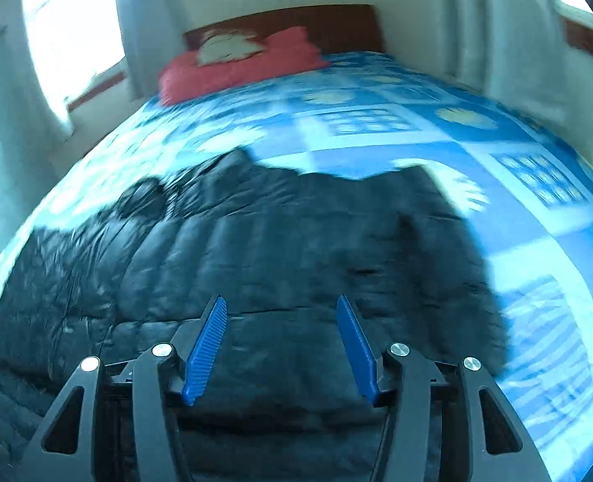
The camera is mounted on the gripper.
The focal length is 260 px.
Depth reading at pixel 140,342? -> Approximately 16.6 cm.
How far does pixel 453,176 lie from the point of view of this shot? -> Approximately 27.3 cm.
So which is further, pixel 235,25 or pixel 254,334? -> Pixel 235,25.
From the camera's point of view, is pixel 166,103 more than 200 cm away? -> No.
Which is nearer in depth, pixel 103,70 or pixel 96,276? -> Pixel 96,276.
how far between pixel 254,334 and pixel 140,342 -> Approximately 9.8 cm.
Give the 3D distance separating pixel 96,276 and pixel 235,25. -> Approximately 152.4 cm.
